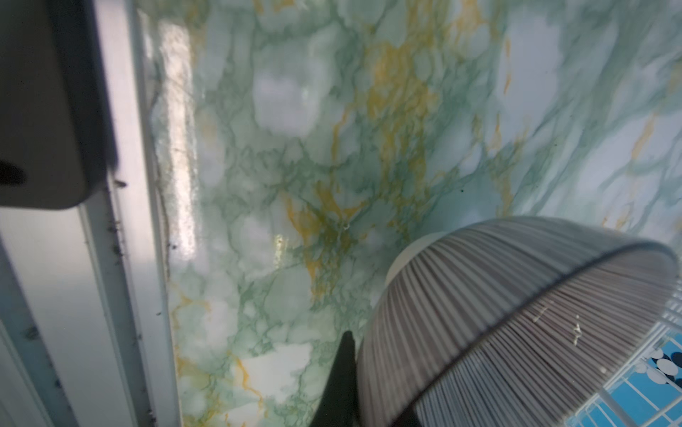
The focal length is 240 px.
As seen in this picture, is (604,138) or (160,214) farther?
(604,138)

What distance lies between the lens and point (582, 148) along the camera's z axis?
132 mm

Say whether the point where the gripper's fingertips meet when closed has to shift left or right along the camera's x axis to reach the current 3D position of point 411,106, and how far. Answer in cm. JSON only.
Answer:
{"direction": "right", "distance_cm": 2.1}

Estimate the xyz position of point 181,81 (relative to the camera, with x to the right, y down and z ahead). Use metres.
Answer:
(-0.052, -0.034, 0.069)

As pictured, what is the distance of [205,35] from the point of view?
0.066 meters

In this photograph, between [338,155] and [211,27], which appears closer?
[211,27]

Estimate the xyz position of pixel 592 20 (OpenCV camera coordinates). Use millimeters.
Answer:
(96, -73, 99)

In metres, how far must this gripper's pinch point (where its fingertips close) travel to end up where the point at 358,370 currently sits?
0.025

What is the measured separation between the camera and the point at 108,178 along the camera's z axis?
7.4cm

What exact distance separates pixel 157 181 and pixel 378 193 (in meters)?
0.080

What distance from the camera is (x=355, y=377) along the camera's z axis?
0.224ft

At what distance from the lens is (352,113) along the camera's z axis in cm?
8.7

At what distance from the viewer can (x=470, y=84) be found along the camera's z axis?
0.314ft

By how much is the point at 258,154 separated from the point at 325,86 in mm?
32

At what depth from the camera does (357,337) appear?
0.150 metres

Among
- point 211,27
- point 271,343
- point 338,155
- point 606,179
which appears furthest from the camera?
point 606,179

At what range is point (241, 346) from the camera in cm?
12.4

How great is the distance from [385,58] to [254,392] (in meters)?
0.181

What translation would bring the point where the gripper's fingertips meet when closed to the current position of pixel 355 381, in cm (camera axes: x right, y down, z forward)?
(-0.1, -0.4, -2.7)

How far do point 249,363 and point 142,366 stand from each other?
47 millimetres

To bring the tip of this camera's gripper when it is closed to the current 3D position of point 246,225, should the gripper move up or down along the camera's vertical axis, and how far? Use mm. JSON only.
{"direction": "up", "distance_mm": 44}

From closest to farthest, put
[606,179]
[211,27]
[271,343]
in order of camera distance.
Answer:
[211,27]
[271,343]
[606,179]

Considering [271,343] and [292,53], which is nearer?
[292,53]

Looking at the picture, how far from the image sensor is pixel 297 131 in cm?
8.5

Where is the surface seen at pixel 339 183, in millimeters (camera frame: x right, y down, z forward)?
(-9, -9, 99)

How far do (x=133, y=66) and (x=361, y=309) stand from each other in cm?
13.3
